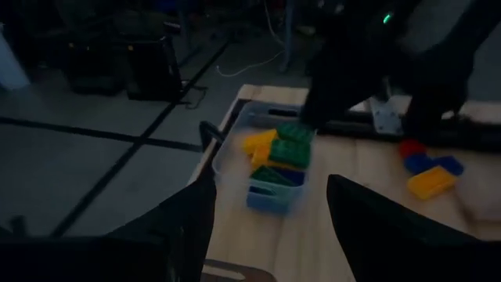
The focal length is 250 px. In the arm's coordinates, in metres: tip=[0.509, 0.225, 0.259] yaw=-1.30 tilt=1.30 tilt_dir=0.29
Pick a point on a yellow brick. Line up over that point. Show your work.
Yellow brick: at (435, 180)
Spot straight below the gripper: below the picture
Offset right in the picture ~ 0.259 m
Offset up in the picture ~ 0.208 m
Picture right, in the arm's axes = (cos(yaw), sin(yaw)) = (cos(-1.30), sin(-1.30)) = (0.267, -0.964)
Picture up, in the arm's axes = (-sin(yaw), cos(yaw)) = (0.964, 0.267)
Move = offset right * picture right + offset up * picture up = 0.259 * (0.267, -0.964) + 0.208 * (0.964, 0.267) = (0.270, -0.194) m
Target = tip + move = (0.509, 0.225) + (0.270, -0.194) = (0.779, 0.031) m
Length of the move = sqrt(0.270**2 + (-0.194)**2) = 0.332 m
Lined up to begin with (within 0.02 m)? 0.332 >= 0.02, so no
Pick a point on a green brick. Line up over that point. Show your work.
Green brick: at (291, 153)
Spot straight below the gripper: below the picture
Offset right in the picture ~ 0.037 m
Offset up in the picture ~ 0.237 m
Picture right, in the arm's axes = (cos(yaw), sin(yaw)) = (cos(-1.30), sin(-1.30)) = (0.267, -0.964)
Picture up, in the arm's axes = (-sin(yaw), cos(yaw)) = (0.964, 0.267)
Move = offset right * picture right + offset up * picture up = 0.037 * (0.267, -0.964) + 0.237 * (0.964, 0.267) = (0.238, 0.028) m
Target = tip + move = (0.509, 0.225) + (0.238, 0.028) = (0.747, 0.253) m
Length of the move = sqrt(0.238**2 + 0.028**2) = 0.240 m
Lined up to begin with (within 0.02 m)? 0.240 >= 0.02, so no
